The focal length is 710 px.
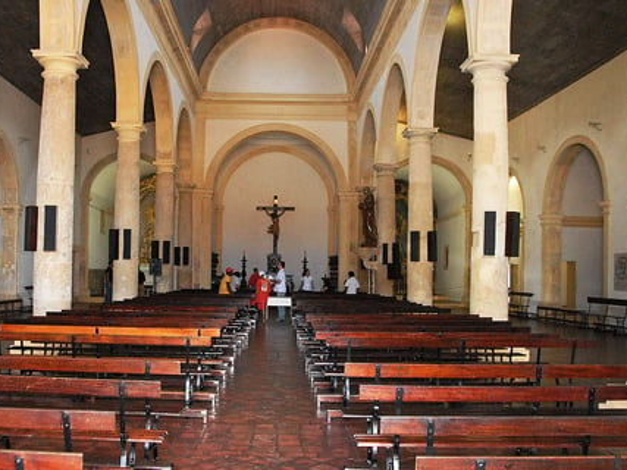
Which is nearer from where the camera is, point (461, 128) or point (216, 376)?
point (216, 376)

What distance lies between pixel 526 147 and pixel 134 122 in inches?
489

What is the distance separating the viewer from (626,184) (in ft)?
55.7

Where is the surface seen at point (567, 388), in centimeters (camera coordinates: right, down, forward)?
(167, 101, 480)

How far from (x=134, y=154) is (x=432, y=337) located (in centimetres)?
1004

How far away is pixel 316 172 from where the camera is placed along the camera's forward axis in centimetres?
3192

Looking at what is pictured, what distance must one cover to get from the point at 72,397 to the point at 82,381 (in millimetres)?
2170

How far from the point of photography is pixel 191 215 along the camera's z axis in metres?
26.8

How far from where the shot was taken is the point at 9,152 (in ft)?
63.1

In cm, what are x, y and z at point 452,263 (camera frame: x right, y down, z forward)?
(593, 122, 3079)

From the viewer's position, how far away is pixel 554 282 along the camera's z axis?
20.5 m

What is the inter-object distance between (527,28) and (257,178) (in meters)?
17.2

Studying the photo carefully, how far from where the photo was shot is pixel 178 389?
7.36 meters

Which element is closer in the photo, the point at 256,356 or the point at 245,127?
the point at 256,356

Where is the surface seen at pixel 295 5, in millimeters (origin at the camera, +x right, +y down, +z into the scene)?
(-652, -8403, 26069)

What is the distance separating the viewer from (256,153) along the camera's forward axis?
1217 inches

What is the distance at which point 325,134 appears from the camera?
2765 centimetres

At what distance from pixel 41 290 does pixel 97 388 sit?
686 cm

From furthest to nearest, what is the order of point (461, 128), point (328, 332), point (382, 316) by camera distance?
point (461, 128), point (382, 316), point (328, 332)

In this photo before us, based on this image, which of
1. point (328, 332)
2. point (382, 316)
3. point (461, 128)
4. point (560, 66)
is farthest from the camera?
point (461, 128)

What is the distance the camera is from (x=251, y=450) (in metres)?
5.50

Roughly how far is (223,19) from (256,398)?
68.0ft

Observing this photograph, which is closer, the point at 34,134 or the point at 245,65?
the point at 34,134
